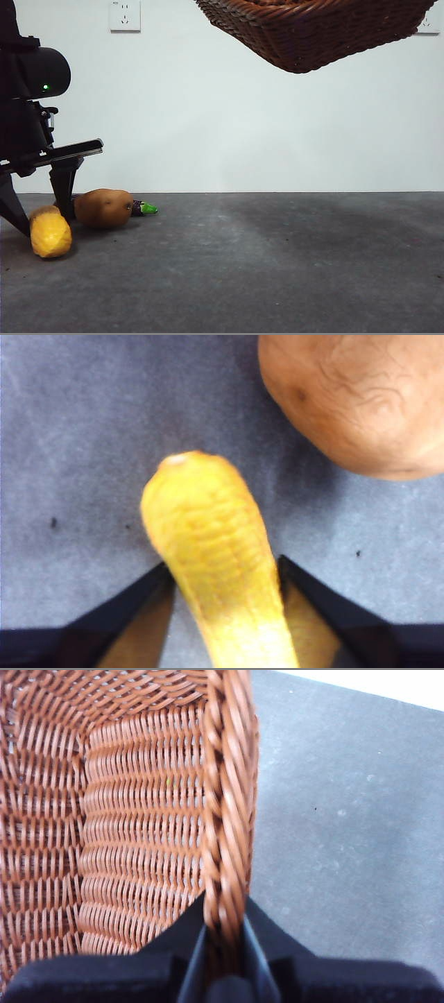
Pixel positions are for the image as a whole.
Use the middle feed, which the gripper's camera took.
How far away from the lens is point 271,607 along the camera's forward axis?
0.375ft

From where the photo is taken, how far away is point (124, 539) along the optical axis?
0.453 ft

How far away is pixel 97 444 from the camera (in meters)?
0.131

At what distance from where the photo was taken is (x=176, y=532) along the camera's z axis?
10.6 centimetres

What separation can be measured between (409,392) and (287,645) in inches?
3.79

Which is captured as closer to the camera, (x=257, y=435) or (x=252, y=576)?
(x=252, y=576)

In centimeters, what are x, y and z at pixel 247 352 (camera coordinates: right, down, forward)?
(0.9, -6.7, 14.2)

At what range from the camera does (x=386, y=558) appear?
0.175 meters

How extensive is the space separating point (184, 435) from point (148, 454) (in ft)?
0.058

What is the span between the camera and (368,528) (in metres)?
0.169

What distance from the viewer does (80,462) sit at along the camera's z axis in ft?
0.427

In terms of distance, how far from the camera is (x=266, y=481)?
15.2 cm

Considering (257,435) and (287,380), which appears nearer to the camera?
(287,380)

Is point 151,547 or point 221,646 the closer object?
point 221,646

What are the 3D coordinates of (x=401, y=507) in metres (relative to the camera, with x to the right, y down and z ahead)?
(0.095, 0.003, 0.173)

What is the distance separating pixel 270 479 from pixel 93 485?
0.262 feet

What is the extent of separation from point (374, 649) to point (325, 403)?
0.076 m
